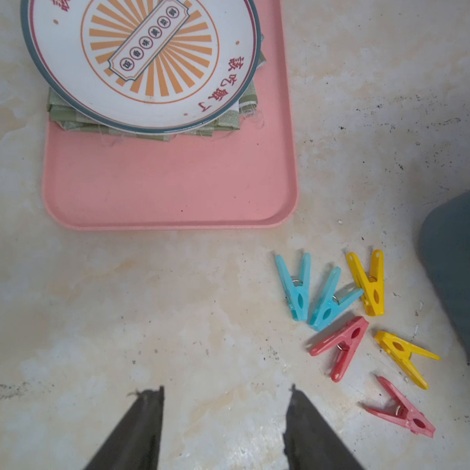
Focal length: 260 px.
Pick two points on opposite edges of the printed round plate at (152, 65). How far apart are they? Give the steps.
Actual size ≈ 17.8 cm
Edges: (37, 66), (256, 66)
Size in pixels = 256 - 37 = 219 px
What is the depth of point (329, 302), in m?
0.222
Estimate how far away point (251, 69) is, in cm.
23.4
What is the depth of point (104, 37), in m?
0.234
